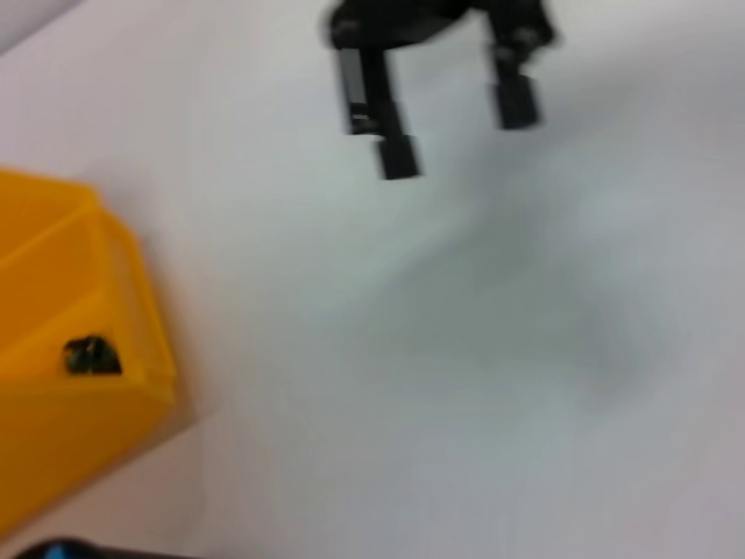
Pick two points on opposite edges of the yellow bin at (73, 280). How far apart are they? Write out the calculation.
True size: about 16.1 cm
Edge pixels: (87, 189), (87, 478)
Apparent size = 478 - 189 = 289 px
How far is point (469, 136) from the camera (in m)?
0.406
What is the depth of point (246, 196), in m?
0.450
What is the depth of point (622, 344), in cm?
32.1
